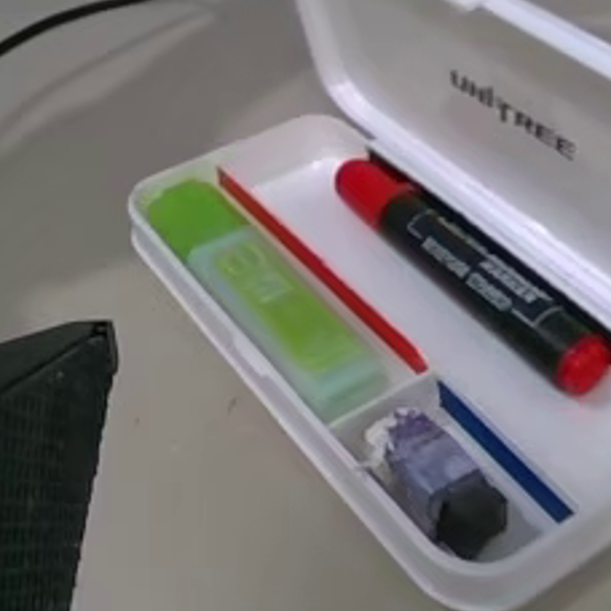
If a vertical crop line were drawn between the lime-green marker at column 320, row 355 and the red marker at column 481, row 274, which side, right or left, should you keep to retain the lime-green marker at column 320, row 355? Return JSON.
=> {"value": "left"}
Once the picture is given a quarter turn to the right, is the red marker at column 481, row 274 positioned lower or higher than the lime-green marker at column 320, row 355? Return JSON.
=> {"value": "lower"}
